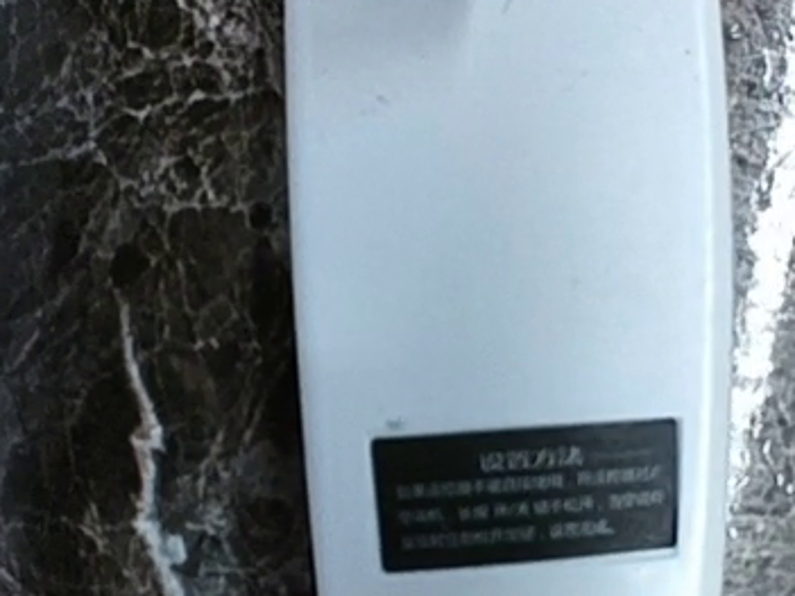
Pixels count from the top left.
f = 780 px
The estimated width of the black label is 1.6 cm.
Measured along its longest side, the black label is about 3.6 cm.
